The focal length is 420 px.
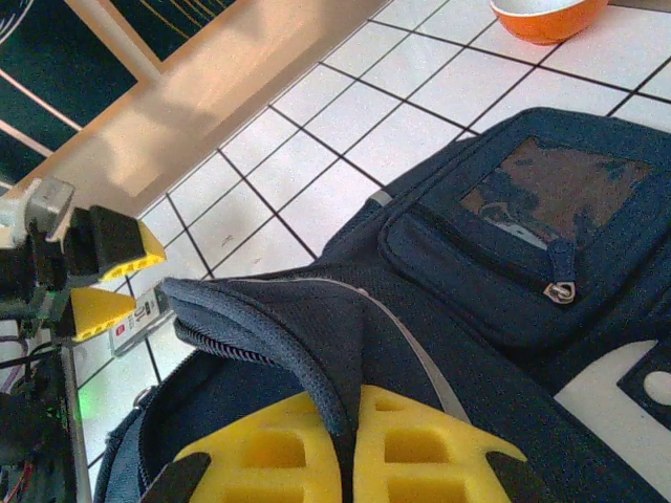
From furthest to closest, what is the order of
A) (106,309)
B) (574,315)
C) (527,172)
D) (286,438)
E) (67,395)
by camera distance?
1. (67,395)
2. (106,309)
3. (527,172)
4. (574,315)
5. (286,438)

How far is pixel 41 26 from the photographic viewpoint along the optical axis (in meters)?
0.505

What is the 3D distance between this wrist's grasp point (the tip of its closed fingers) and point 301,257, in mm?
332

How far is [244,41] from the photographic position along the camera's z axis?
2.068 feet

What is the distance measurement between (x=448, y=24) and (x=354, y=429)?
1.897 ft

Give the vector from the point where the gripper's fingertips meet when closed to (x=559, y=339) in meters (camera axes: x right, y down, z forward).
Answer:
(0.126, 0.013, 0.141)

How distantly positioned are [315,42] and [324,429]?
0.724 m

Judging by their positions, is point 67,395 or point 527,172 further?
point 67,395

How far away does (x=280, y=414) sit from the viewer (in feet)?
0.248

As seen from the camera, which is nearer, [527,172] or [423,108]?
[527,172]

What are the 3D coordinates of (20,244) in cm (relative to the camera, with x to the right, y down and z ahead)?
(-24.4, -0.9, 31.7)

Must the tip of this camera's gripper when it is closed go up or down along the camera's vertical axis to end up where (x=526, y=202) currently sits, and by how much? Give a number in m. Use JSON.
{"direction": "up", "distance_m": 0.071}

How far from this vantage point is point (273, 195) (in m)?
0.495

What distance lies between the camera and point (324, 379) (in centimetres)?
7.4

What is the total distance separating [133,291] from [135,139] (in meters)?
0.254

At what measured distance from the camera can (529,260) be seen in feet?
0.851

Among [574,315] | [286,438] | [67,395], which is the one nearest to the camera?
[286,438]

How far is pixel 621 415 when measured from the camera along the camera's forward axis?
231mm

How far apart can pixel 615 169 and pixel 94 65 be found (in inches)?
24.25

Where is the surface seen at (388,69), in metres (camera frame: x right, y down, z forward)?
(0.069, -0.240, 0.530)

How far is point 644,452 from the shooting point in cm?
21.9

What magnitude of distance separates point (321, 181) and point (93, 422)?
1.149ft

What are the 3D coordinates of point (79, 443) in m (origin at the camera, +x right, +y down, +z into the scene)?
(-0.260, 0.191, 0.416)

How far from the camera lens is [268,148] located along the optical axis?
55.4 cm

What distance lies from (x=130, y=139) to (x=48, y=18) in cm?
17.1

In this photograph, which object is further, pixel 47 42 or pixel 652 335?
pixel 47 42

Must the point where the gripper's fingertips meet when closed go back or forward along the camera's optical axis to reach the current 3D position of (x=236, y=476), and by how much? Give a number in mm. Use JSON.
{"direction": "back", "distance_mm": 35}
